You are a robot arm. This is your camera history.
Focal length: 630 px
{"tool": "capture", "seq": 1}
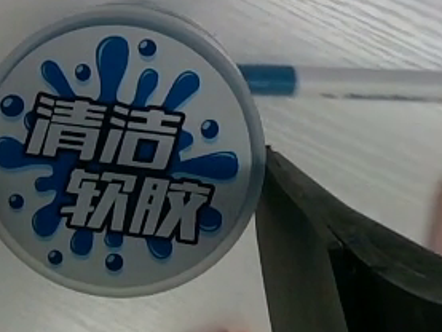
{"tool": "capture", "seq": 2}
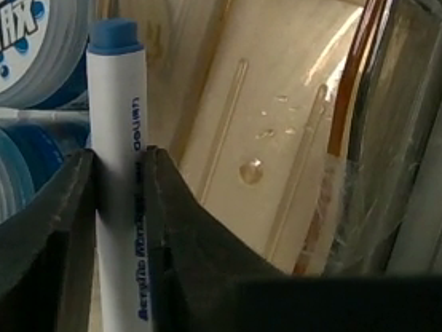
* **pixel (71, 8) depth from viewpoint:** 18.6 cm
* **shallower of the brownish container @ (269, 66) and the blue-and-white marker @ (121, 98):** the blue-and-white marker
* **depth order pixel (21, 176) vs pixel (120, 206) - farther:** pixel (21, 176)
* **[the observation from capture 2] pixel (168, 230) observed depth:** 9.9 cm
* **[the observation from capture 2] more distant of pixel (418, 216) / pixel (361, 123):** pixel (418, 216)
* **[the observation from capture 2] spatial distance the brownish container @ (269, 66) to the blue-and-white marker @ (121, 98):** 10.3 cm
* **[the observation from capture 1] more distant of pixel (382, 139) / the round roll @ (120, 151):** pixel (382, 139)
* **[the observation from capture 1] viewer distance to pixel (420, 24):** 26.2 cm
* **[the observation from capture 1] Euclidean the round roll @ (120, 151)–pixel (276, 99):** 13.8 cm
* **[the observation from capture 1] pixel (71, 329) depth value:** 26.8 cm
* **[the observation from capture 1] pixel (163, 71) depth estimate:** 12.9 cm
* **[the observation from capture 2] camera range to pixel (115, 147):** 14.1 cm
